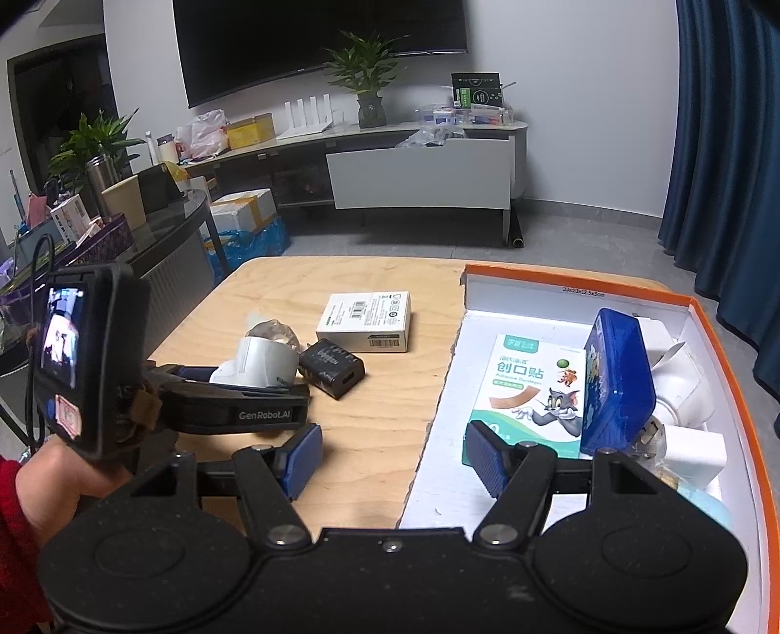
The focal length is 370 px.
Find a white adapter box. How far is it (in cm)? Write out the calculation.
Position in the image: (361, 322)
Opposite edges: (319, 321), (409, 321)
Apparent span = 409 − 319 = 90 px
True span ≈ 7.8 cm
Depth = focal length × true span / apparent span = 370 × 7.8 / 90 = 32.1 cm
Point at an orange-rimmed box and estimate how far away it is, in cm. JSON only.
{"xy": [554, 307], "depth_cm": 30.7}
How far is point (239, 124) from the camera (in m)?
1.304
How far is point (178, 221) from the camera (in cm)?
56.0
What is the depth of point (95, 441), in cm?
9.6
